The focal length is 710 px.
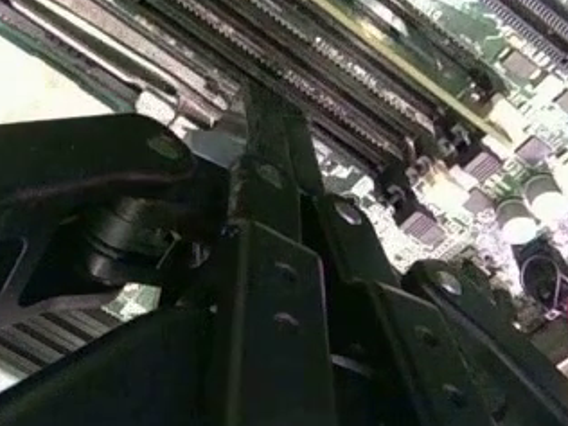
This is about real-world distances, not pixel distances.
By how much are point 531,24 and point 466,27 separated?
0.56 inches

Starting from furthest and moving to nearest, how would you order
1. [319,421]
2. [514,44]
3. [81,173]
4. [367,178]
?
[367,178]
[514,44]
[81,173]
[319,421]

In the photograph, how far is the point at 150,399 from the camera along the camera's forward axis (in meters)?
0.07

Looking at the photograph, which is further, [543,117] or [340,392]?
[543,117]

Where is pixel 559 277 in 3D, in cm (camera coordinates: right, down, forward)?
(6.6, 1.5, 18.0)

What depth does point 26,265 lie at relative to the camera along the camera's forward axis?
0.09 m

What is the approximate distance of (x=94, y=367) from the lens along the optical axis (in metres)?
0.07

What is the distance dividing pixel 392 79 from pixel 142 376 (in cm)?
10.9

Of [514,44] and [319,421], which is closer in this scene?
[319,421]

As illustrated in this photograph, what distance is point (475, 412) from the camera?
0.09 metres

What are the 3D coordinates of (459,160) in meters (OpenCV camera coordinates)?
(0.038, -0.012, 0.161)

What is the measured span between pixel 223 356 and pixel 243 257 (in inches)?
0.68

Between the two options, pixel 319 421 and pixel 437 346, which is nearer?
pixel 319 421

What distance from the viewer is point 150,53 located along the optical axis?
0.16 m

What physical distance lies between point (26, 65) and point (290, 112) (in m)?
0.06

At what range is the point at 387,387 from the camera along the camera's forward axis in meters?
0.09

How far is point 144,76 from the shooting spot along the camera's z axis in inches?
6.52

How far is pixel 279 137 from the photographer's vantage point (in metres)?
0.14

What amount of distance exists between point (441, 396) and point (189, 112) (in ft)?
0.34

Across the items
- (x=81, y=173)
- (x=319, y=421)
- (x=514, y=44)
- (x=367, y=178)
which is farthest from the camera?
(x=367, y=178)

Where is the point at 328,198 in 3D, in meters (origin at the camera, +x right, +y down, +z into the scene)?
(0.008, -0.003, 0.134)

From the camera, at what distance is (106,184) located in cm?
9.8
